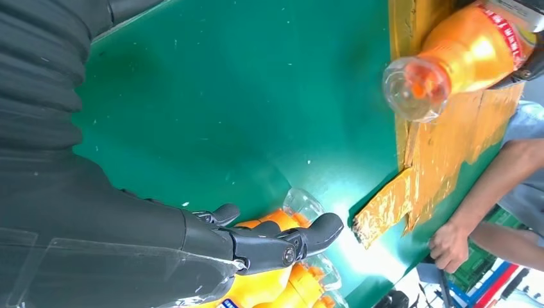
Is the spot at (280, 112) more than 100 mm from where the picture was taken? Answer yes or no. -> Yes.
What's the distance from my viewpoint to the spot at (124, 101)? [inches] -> 6.8 in.
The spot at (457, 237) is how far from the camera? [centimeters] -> 64.9 cm.
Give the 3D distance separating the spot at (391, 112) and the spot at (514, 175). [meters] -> 0.498 m.
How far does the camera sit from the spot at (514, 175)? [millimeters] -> 609 mm.
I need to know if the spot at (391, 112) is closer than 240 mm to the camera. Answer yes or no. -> No.
